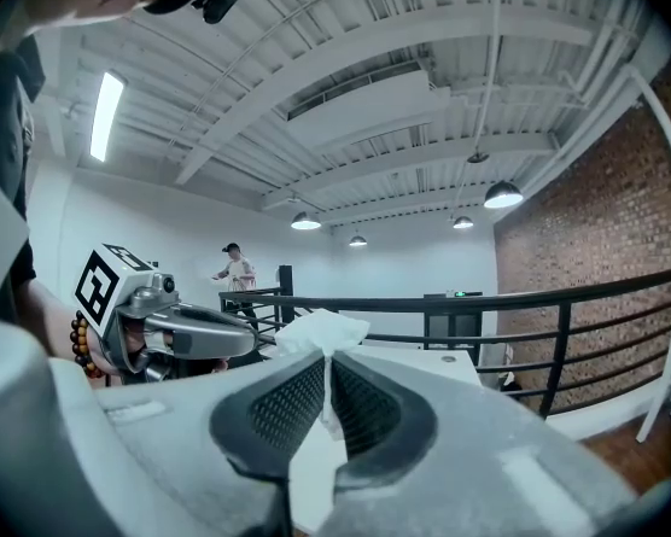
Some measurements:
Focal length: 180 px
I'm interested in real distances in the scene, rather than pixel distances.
The distance separating the point at [332, 301] and the point at [363, 295] is roughly 5.47 metres.
Depth comparison of the point at [332, 301] and the point at [280, 158]: the farther is the point at [280, 158].
Measured from the camera, the point at [476, 273] is 4.98 metres away.
Of the point at [363, 295] and the point at [427, 250], the one in front from the camera's view is the point at [427, 250].
When the point at [457, 317] and the point at [243, 138] are compared by camera distance, the farther is the point at [457, 317].
